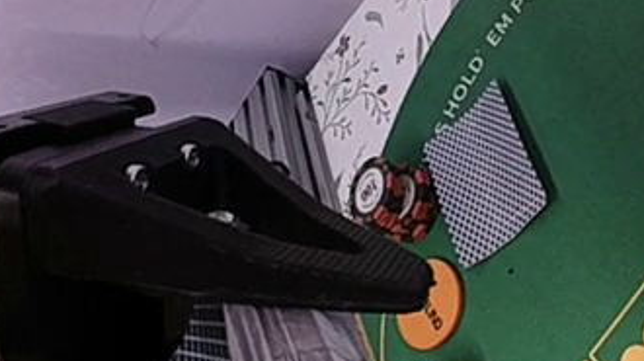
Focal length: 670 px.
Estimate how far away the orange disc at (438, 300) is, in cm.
36.5
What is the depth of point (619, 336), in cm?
26.4
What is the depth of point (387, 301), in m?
0.128
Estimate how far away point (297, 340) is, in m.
0.113
